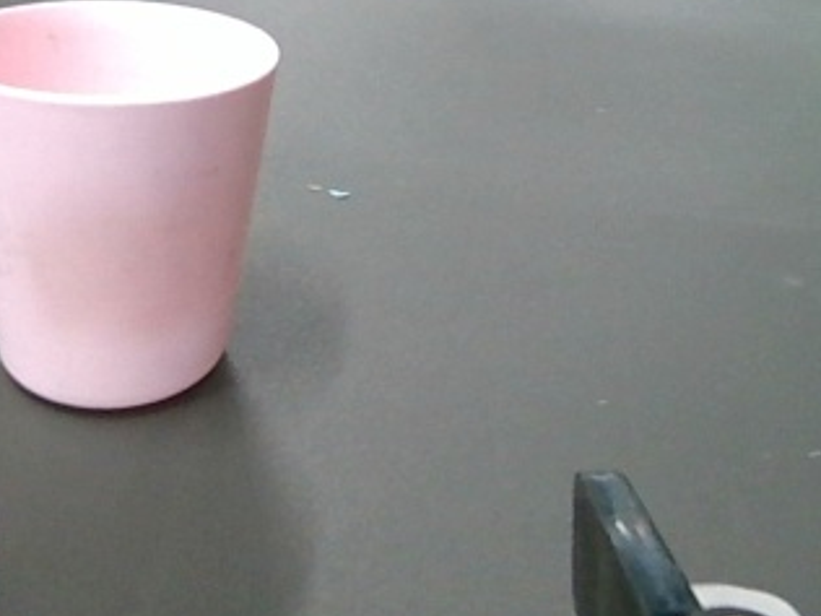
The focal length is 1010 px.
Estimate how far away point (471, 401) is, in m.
0.254
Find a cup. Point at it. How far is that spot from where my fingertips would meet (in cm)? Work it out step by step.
Where the fingertips would meet: pixel (288, 544), depth ~ 16.4 cm
Cup: pixel (110, 201), depth ~ 20.7 cm
Ahead = object depth - fingertip depth = 20.7 - 16.4 = 4.3 cm
Right of the fingertips ~ -3.9 cm
Down from the fingertips ~ -5.5 cm
Total distance = sqrt(ahead**2 + right**2 + down**2) = sqrt(4.3**2 + (-3.9)**2 + (-5.5)**2) = 8.0 cm
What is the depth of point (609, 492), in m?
0.143
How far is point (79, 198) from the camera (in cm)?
20.6
